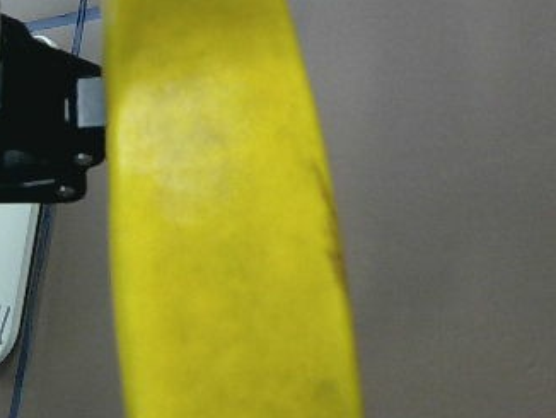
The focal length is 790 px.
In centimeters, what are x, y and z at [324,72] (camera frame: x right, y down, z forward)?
(2.6, -7.7, 44.6)

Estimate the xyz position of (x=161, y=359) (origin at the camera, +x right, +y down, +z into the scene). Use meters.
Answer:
(-0.018, 0.023, 0.122)

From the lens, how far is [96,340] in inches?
21.01

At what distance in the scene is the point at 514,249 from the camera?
0.367 metres

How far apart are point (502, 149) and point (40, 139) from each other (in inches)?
9.09

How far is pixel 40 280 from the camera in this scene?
23.04 inches

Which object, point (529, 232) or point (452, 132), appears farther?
point (452, 132)

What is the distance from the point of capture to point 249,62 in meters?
0.138

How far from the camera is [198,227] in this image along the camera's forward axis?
127mm

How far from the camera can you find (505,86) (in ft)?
1.242

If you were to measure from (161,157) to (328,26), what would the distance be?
0.334 metres

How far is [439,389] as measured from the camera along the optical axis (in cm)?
37.9

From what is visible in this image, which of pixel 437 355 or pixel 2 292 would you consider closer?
pixel 437 355

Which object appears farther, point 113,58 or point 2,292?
point 2,292

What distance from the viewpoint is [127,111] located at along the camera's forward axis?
0.137 metres

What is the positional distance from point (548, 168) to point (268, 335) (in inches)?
10.64

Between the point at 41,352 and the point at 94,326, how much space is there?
6.2cm

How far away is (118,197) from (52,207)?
479mm

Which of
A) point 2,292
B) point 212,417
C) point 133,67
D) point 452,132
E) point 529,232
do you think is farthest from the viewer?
point 2,292

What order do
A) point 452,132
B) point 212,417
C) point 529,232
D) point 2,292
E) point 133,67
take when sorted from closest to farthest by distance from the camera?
1. point 212,417
2. point 133,67
3. point 529,232
4. point 452,132
5. point 2,292

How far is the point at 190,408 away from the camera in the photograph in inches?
4.72

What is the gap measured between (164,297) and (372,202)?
298 mm

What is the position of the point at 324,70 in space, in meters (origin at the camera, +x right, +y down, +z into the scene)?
(0.026, -0.078, 0.446)
